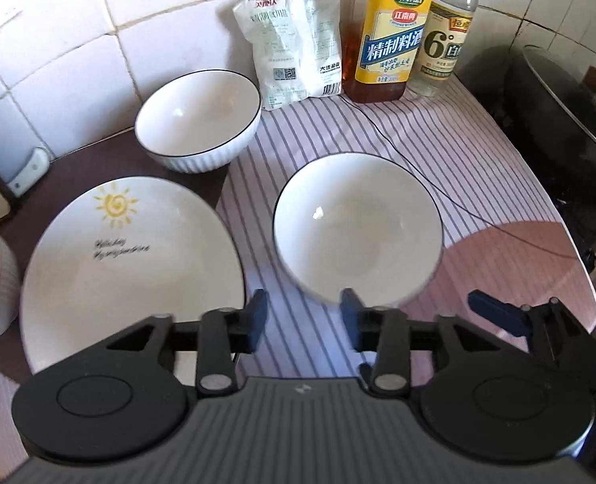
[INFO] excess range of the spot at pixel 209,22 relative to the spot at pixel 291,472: 194 millimeters.
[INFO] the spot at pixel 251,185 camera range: 272 millimeters.
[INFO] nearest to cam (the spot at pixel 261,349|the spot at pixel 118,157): The spot at pixel 261,349.
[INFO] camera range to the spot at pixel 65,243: 202 millimeters.
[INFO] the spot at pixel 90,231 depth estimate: 213 millimeters.
